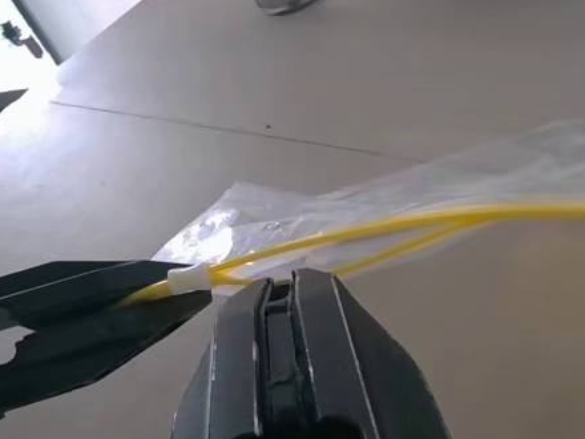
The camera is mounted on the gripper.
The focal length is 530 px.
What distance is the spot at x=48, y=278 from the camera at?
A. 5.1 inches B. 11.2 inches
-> A
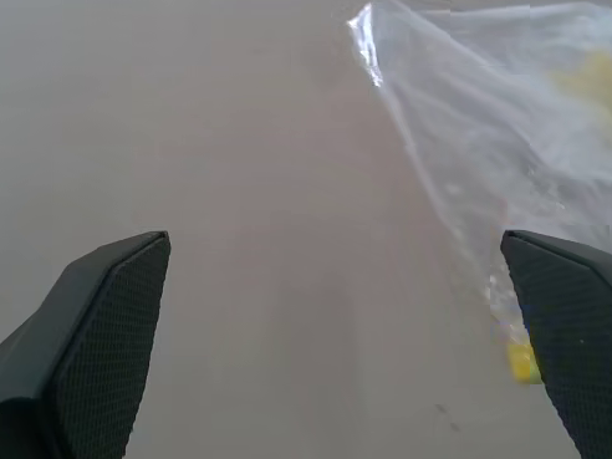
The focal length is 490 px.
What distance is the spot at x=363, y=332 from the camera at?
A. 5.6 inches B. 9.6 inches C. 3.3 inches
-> A
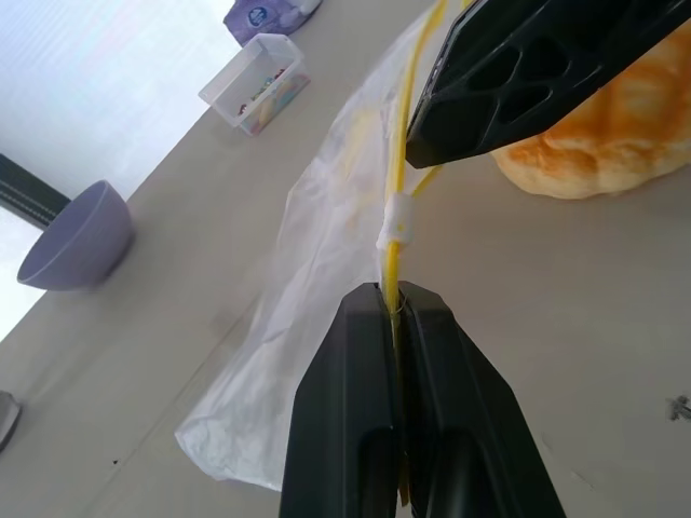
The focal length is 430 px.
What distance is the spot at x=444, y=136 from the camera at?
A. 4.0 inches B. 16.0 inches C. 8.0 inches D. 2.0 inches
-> A
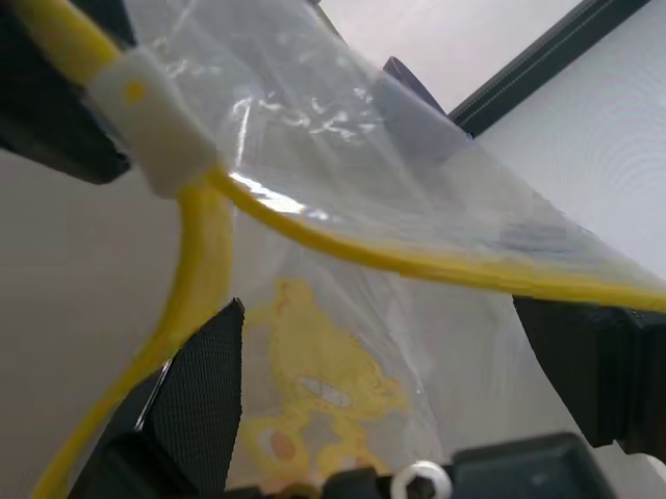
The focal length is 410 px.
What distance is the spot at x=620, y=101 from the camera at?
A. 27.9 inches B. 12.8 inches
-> A
